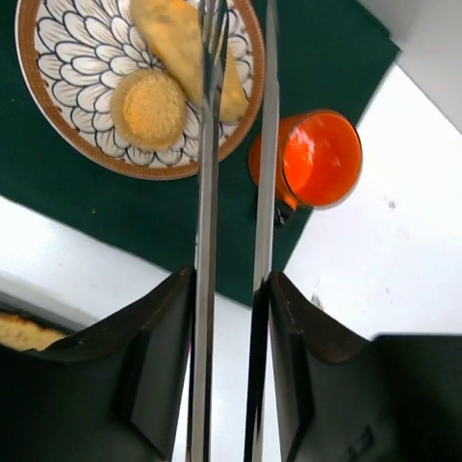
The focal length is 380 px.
Q1. In a horizontally flipped, selfie-style version of this photo, is the orange mug on the right or left?
A1. Left

Q2. If the round roll at (150, 107) were moved halfway toward the orange mug, would it then be left of the orange mug in the camera's view?
A2. Yes

Q3. Which has less clearance from the photo's top edge, the oval roll at (171, 38) or the orange mug?
A3. The oval roll

Q4. If we cropped this photo down to only its left half, would the round roll at (150, 107) still be in it?
A4. Yes

